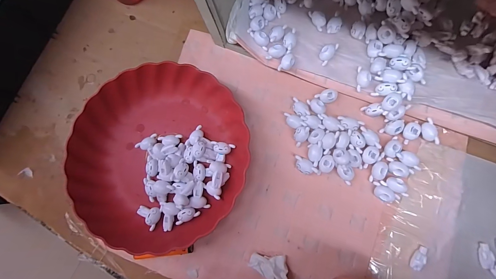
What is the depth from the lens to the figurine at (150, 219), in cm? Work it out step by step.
Opposite edges: (151, 207), (151, 231)
True span parallel to the image plane ≈ 3.3 cm
Span in the image = 231 − 207 = 24 px
Focal length ≈ 240 px
Depth = focal length × true span / span in the image = 240 × 3.3 / 24 = 33.0 cm
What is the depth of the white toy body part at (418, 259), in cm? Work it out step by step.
Opposite edges: (425, 247), (413, 269)
True span parallel to the image plane ≈ 3.1 cm
Span in the image = √((425 − 413)² + (269 − 247)²) = 25 px
Depth = focal length × true span / span in the image = 240 × 3.1 / 25 = 29.8 cm
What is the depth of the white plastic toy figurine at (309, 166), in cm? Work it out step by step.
Opposite edges: (296, 161), (320, 173)
True span parallel to the image plane ≈ 3.7 cm
Span in the image = √((320 − 296)² + (173 − 161)²) = 27 px
Depth = focal length × true span / span in the image = 240 × 3.7 / 27 = 32.9 cm
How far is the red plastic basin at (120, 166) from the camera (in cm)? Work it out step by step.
Opposite edges: (159, 62), (159, 255)
True span parallel to the image plane ≈ 26.6 cm
Span in the image = 255 − 62 = 193 px
Depth = focal length × true span / span in the image = 240 × 26.6 / 193 = 33.1 cm
